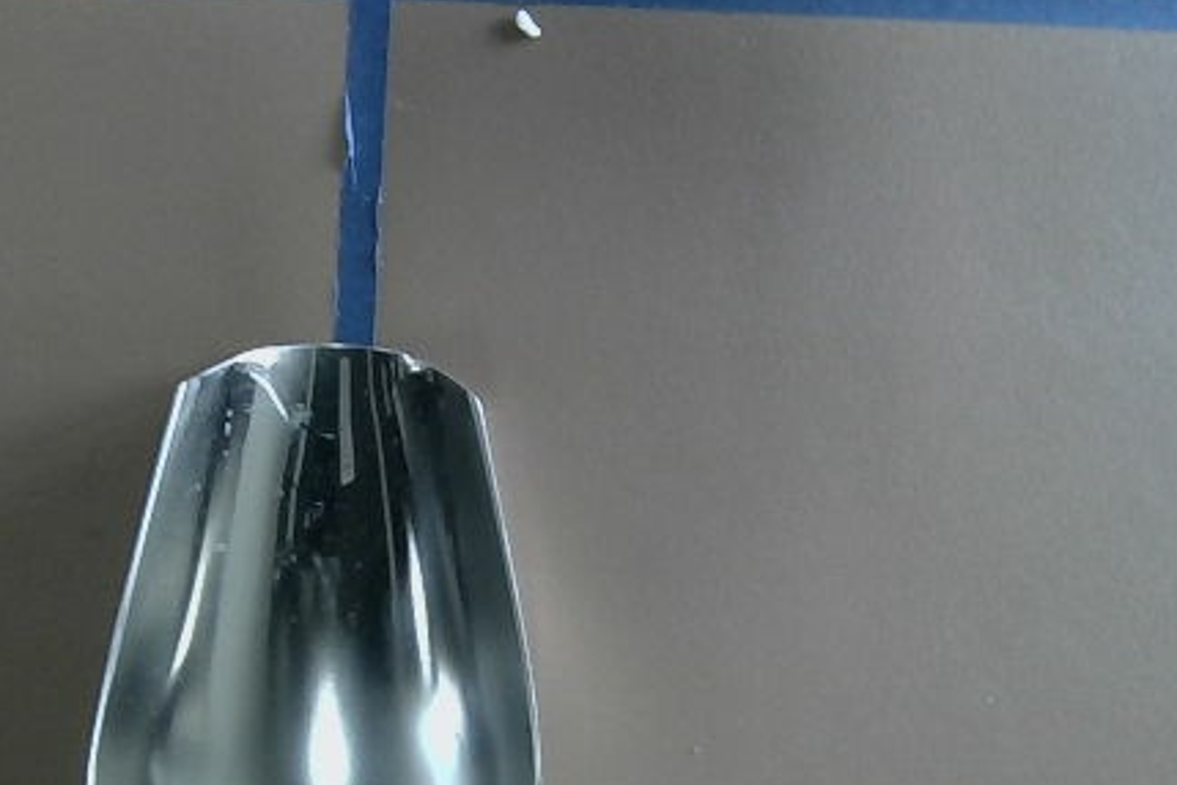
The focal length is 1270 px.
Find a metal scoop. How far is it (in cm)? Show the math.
Position in the image: (319, 712)
Edges: (91, 747), (536, 747)
Apparent size = 536 - 91 = 445 px
Actual size: about 9.8 cm
Depth = focal length * actual size / apparent size = 1270 * 9.8 / 445 = 28.0 cm
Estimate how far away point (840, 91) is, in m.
0.304
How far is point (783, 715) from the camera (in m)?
0.311
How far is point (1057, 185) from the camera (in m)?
0.305
